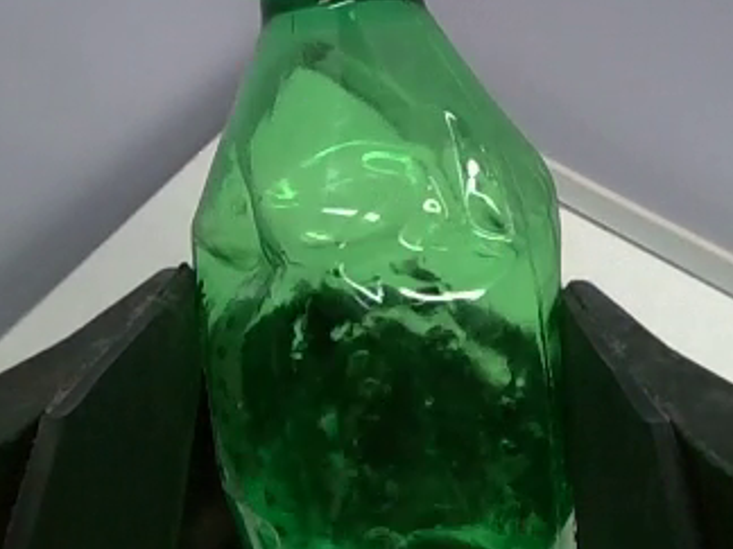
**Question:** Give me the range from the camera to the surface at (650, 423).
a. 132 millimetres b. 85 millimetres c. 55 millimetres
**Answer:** b.

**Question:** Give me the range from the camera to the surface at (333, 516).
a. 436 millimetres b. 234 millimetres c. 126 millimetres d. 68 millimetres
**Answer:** c.

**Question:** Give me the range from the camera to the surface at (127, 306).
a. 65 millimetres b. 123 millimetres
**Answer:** b.

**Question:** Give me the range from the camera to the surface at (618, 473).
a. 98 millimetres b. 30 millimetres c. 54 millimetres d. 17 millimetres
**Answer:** a.

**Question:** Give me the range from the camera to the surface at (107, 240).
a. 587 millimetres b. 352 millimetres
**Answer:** a.

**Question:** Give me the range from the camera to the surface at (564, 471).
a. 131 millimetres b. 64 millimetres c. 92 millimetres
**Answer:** a.

